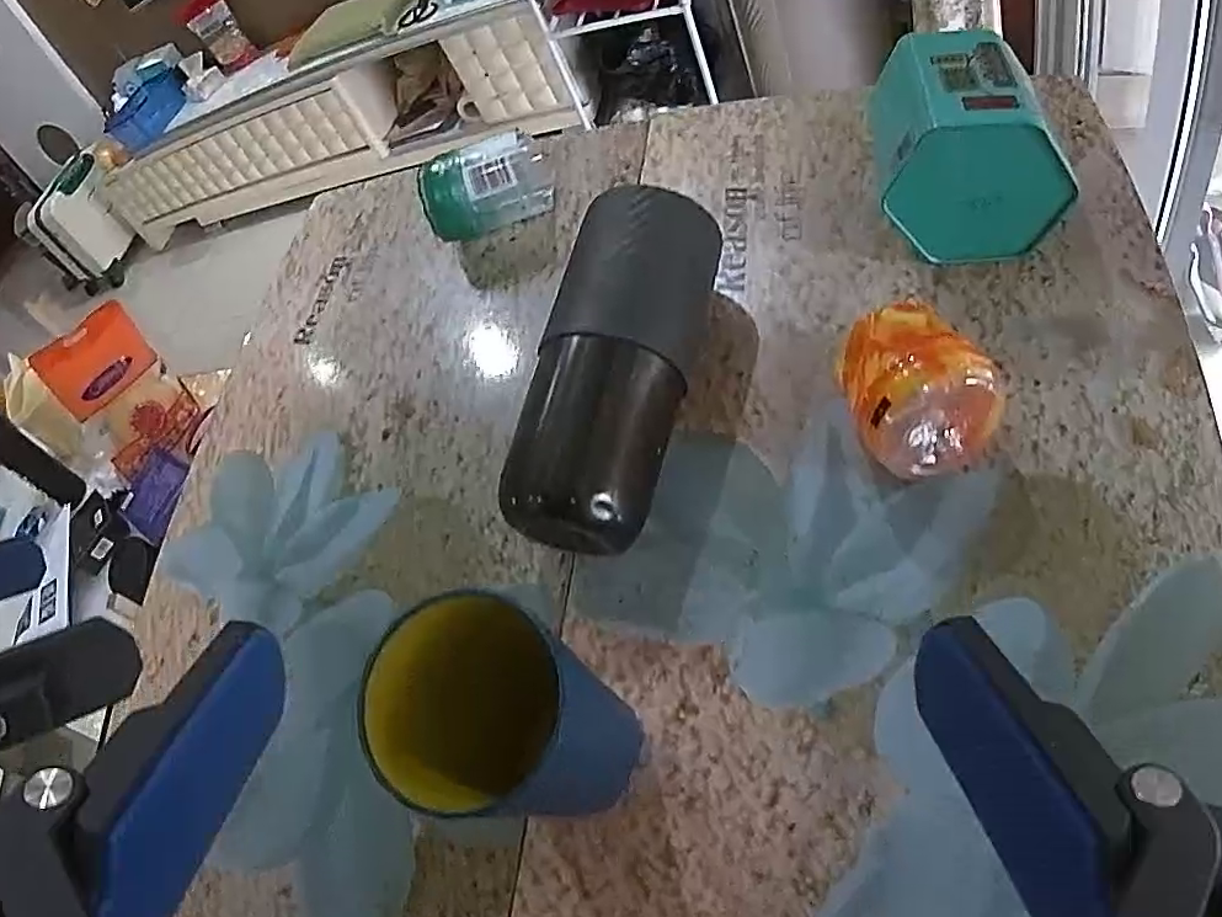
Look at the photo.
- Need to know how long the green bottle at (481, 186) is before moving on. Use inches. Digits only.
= 3.4
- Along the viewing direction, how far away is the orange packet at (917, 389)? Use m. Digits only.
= 0.284
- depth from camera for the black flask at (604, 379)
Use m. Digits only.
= 0.335
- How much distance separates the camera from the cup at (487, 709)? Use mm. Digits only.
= 284
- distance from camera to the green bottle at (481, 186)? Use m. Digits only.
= 0.480
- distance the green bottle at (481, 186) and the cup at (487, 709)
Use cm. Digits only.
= 33.2
